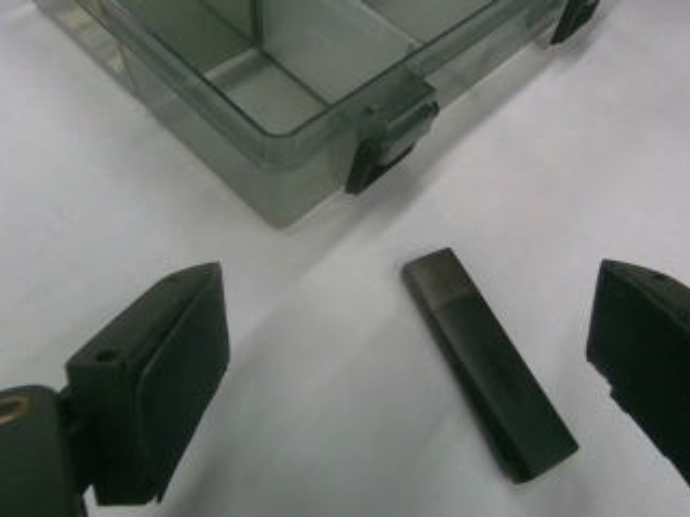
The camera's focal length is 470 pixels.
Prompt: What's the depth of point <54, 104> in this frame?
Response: 14.8 cm

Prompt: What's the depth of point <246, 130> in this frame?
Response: 10.1 cm

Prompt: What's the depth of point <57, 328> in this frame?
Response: 11.7 cm

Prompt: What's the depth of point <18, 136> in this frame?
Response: 14.1 cm

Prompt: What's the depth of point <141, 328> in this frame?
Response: 6.7 cm

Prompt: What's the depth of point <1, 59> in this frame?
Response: 15.3 cm

